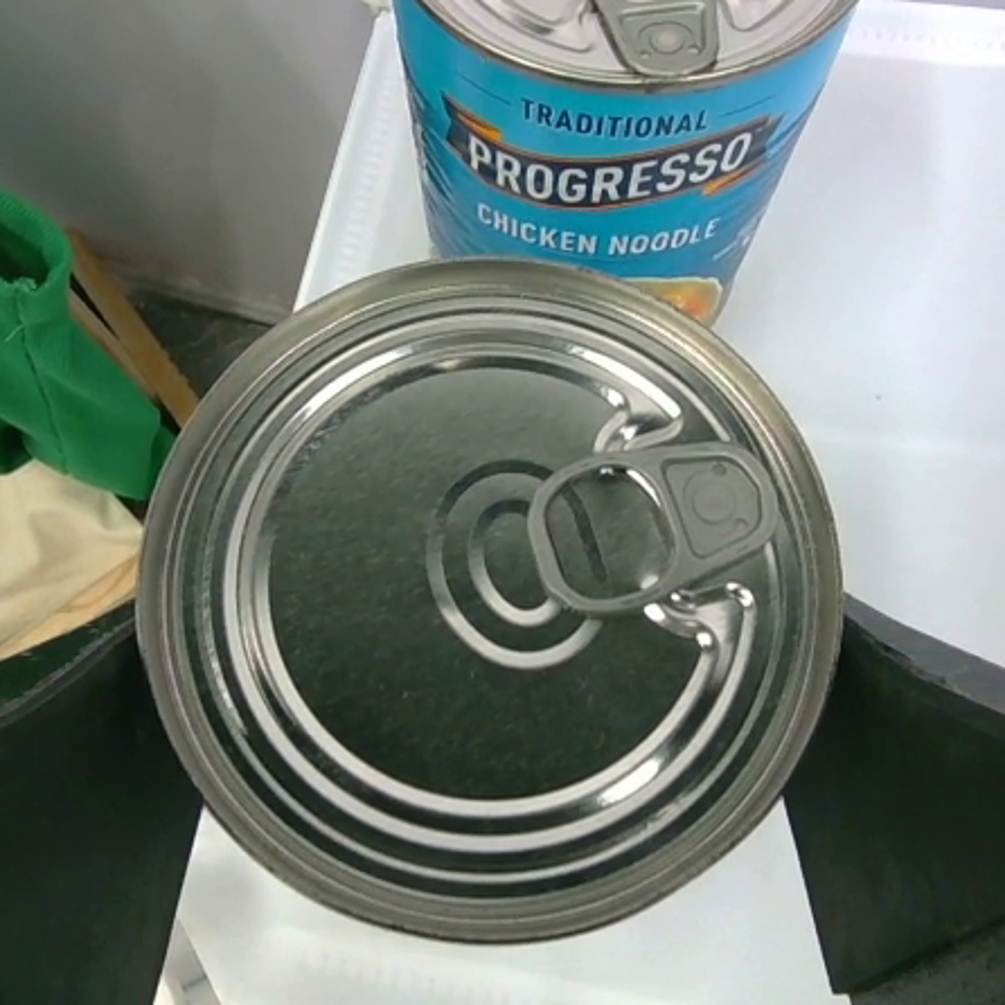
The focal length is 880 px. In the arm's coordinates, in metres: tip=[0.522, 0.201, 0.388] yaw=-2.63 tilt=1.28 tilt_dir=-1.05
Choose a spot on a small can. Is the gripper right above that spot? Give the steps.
Small can: pixel (487, 605)
Where the gripper would land: (489, 584)
Error right in the picture ≈ 0.003 m
Error up in the picture ≈ -0.017 m
Picture right, in the arm's axes = (cos(yaw), sin(yaw)) = (cos(-2.63), sin(-2.63)) = (-0.872, -0.490)
Picture up, in the arm's axes = (-sin(yaw), cos(yaw)) = (0.490, -0.872)
Move = error right * picture right + error up * picture up = 0.003 * (-0.872, -0.490) + (-0.017) * (0.490, -0.872) = (-0.011, 0.013) m
New position = tip + move = (0.522, 0.201) + (-0.011, 0.013) = (0.511, 0.214) m
Length of the move = sqrt((-0.011)^2 + 0.013^2) = 0.017 m
Lined up (within 0.02 m)? 0.017 < 0.02, so yes
